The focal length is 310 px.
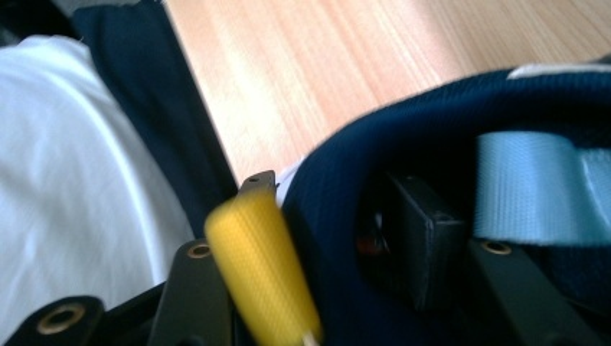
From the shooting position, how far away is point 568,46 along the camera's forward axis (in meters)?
0.150

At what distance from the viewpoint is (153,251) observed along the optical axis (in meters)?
0.184

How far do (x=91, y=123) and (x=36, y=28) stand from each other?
0.750 feet

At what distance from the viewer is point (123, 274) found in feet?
0.573

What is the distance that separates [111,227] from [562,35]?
260 millimetres

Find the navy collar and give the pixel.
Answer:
(402,136)

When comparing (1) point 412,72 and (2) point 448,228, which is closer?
(2) point 448,228

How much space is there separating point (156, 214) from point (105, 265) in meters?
0.039

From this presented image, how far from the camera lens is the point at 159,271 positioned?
0.594 feet

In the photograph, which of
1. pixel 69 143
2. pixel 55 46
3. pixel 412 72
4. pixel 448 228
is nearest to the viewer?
pixel 448 228

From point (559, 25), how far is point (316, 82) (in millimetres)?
122

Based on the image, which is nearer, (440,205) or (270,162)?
(440,205)

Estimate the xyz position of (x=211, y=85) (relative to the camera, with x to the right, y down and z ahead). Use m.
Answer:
(-0.054, -0.050, 0.180)

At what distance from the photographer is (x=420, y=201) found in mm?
77

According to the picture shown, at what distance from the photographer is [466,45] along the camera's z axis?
15.9cm

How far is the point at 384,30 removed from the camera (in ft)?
0.551

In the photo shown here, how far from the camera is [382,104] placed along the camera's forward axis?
0.161 metres

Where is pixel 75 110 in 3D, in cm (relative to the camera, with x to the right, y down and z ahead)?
(-14.9, -4.0, 20.2)
